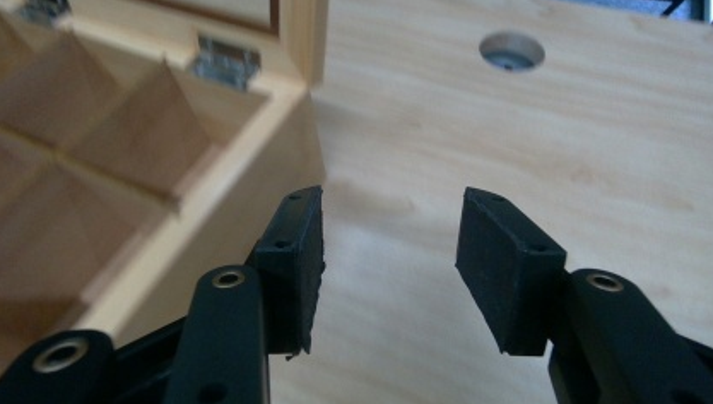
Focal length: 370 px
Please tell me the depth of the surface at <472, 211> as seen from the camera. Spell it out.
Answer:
Ninety-seven millimetres.
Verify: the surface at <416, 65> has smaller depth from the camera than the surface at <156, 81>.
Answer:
No.
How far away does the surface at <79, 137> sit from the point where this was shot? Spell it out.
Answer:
One hundred fifty-nine millimetres.
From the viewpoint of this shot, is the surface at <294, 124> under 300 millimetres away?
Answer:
Yes.
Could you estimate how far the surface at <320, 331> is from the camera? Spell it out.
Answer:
One hundred eighty-two millimetres.
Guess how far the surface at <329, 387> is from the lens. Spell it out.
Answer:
One hundred sixty-nine millimetres.
